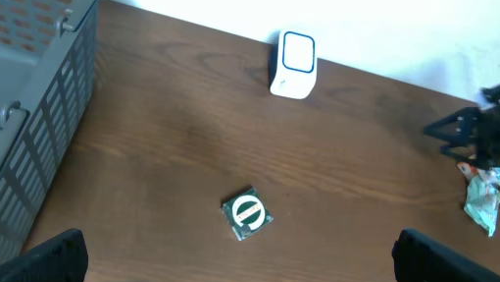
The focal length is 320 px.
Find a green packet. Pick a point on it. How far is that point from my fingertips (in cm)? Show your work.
Where the fingertips would meet: pixel (234, 248), depth ~ 9.5 cm
Green packet: pixel (245, 211), depth ~ 51.9 cm
Ahead = object depth - fingertip depth = 51.9 - 9.5 = 42.4 cm
Right of the fingertips ~ 1.4 cm
Down from the fingertips ~ 9.1 cm
Straight-line distance = sqrt(ahead**2 + right**2 + down**2) = sqrt(42.4**2 + 1.4**2 + 9.1**2) = 43.4 cm
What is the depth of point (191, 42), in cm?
69.2
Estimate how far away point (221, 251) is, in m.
0.503
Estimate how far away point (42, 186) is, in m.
0.412
